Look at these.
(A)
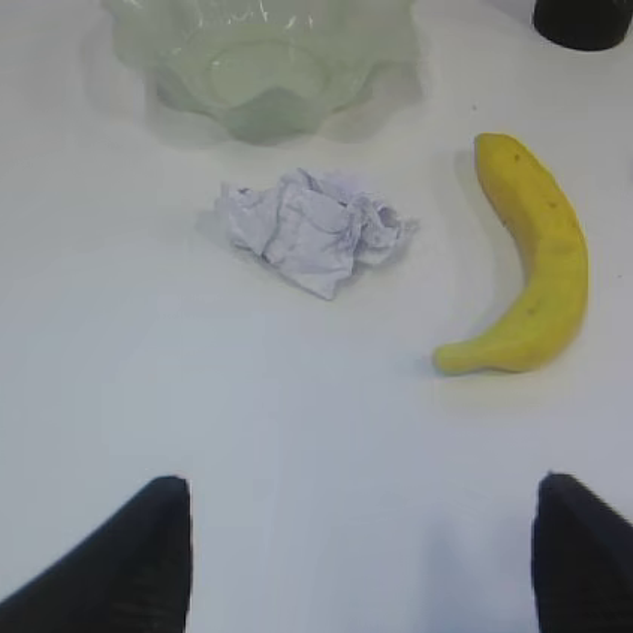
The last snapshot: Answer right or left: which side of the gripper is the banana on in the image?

right

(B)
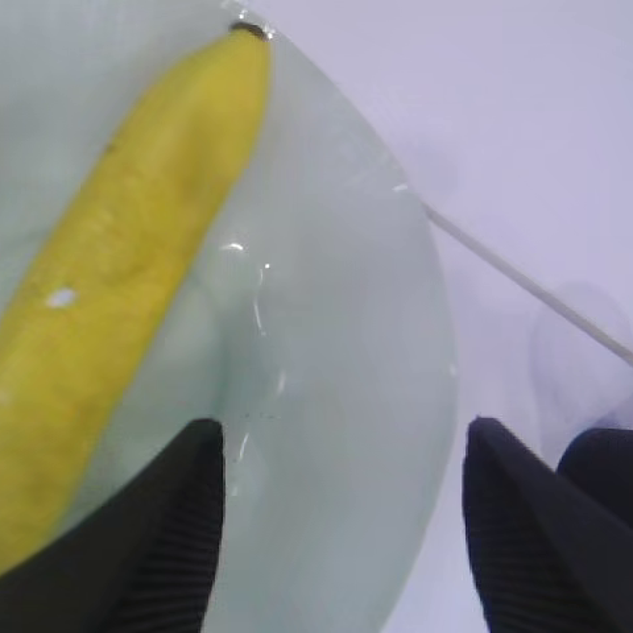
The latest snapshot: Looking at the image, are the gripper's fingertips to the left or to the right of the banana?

right

